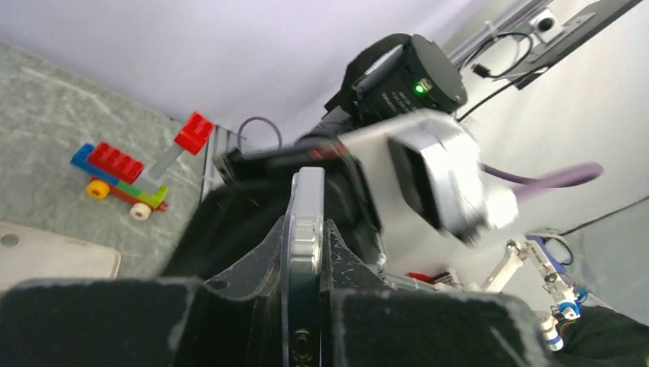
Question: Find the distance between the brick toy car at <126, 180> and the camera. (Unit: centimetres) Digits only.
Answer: 47.4

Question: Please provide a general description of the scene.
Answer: A gripper with dark fingers is in the foreground, above a mottled grey surface on which a small toy vehicle made of plastic bricks rests. Robotic equipment with cables is visible beyond it, in front of a pale background. A pale, flat object with rounded corners lies at the left edge.

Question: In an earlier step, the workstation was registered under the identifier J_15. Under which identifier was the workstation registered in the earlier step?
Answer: J_15.

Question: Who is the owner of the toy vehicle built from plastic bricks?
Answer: The photo does not show who owns the toy vehicle.

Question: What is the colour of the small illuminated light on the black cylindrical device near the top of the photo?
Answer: Green.

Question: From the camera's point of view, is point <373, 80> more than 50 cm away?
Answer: No

